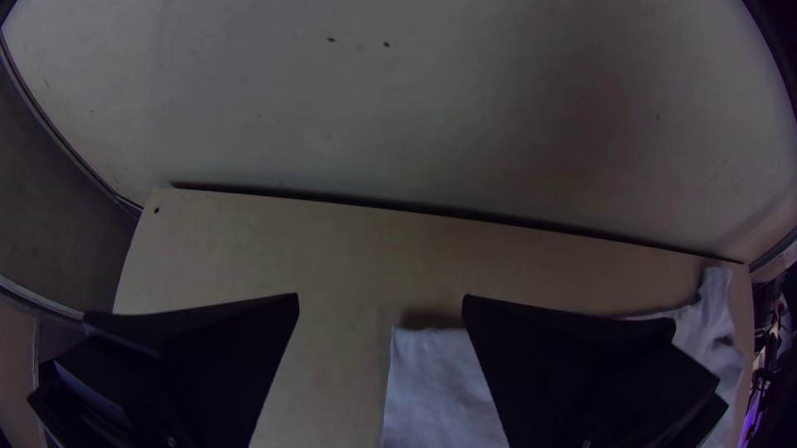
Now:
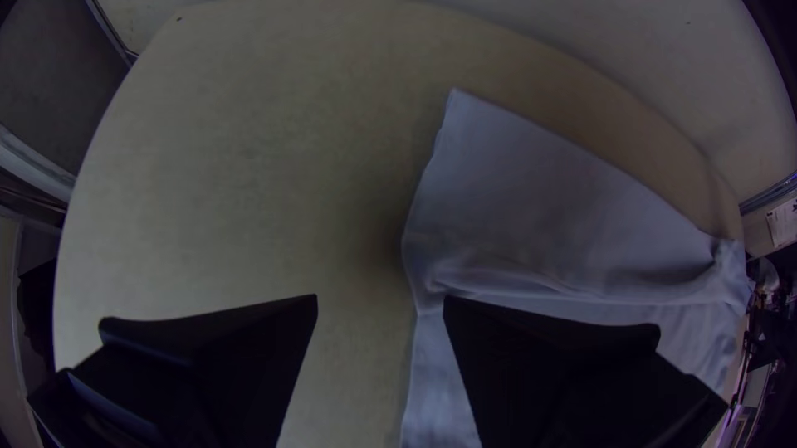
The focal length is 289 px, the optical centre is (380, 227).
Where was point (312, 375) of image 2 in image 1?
out of view
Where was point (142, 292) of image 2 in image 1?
out of view
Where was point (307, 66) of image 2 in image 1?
[298, 342]
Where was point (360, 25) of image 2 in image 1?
[349, 269]
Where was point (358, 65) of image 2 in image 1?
[348, 341]
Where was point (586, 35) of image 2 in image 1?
[606, 204]
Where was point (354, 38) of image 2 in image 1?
[342, 295]
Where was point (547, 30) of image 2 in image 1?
[563, 208]
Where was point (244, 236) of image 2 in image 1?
out of view
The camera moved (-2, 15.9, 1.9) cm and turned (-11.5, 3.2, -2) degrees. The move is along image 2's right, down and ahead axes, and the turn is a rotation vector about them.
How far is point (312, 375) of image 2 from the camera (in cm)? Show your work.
In image 1: out of view, so can't triangulate
Depth ≈ 13.3 cm
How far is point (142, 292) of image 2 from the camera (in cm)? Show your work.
In image 1: out of view, so can't triangulate
Depth ≈ 13.1 cm
